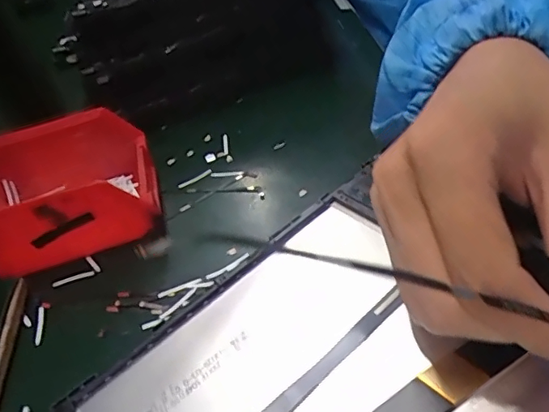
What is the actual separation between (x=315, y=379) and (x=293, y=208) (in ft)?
0.834

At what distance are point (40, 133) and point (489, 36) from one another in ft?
1.229

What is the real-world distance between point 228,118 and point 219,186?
0.106 metres

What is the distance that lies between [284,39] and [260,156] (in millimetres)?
135

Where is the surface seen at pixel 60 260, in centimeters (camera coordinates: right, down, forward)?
(-16.9, 4.3, 41.6)

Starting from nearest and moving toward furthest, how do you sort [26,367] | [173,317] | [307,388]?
[307,388] < [173,317] < [26,367]

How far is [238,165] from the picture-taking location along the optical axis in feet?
1.562

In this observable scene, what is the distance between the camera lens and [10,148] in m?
0.447

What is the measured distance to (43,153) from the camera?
45.8 centimetres

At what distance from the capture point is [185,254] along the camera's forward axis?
15.91 inches

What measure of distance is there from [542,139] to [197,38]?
42.6cm

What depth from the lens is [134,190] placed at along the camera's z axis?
1.556ft

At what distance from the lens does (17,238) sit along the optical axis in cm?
38.7

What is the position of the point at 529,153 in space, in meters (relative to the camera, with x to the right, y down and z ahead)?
(0.075, -0.015, 0.151)

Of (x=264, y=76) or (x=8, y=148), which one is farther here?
(x=264, y=76)

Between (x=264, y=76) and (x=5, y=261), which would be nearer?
(x=5, y=261)

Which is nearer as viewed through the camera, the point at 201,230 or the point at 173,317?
the point at 173,317

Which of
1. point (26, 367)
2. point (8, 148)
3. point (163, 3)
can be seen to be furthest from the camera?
point (163, 3)

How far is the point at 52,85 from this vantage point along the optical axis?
1.871 feet

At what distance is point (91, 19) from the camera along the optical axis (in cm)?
50.8

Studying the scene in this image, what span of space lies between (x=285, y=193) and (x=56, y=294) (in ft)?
0.638

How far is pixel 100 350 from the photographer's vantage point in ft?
1.170

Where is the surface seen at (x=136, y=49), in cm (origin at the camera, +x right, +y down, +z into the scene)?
(-13.6, -15.4, 51.0)
